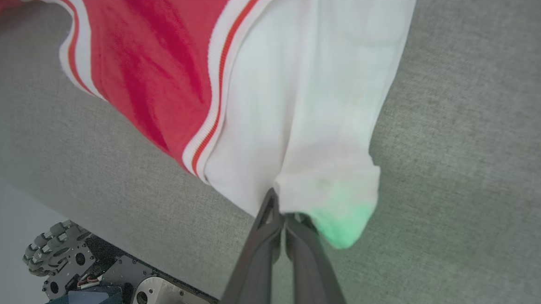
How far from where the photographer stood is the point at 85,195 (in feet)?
0.681

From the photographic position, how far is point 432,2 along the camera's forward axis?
12.0 cm

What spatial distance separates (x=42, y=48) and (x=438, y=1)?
0.307 metres

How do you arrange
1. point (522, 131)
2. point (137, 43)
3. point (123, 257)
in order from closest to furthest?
point (522, 131), point (137, 43), point (123, 257)

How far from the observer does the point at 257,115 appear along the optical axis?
0.138 m

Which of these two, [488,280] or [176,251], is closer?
[488,280]

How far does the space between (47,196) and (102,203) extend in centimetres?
8.8

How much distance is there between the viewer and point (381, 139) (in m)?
0.134

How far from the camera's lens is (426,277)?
13.1cm

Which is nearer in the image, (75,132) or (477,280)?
(477,280)

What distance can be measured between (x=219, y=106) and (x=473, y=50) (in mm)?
144

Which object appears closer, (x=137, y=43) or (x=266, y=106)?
(x=266, y=106)

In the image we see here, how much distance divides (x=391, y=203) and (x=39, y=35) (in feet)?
1.063

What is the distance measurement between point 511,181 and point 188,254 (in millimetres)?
217

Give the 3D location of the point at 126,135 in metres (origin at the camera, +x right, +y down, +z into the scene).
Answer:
(-0.112, -0.013, 0.185)

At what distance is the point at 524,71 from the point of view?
11.2cm

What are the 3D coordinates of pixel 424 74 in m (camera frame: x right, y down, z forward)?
(0.085, -0.043, 0.126)

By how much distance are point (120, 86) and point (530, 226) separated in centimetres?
26.7

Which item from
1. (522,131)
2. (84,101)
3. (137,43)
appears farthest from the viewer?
(84,101)

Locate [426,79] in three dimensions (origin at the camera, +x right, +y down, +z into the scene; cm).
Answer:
(8.6, -4.0, 12.6)

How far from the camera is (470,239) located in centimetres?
12.4

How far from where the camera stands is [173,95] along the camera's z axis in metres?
0.160

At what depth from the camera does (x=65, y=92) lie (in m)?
0.204
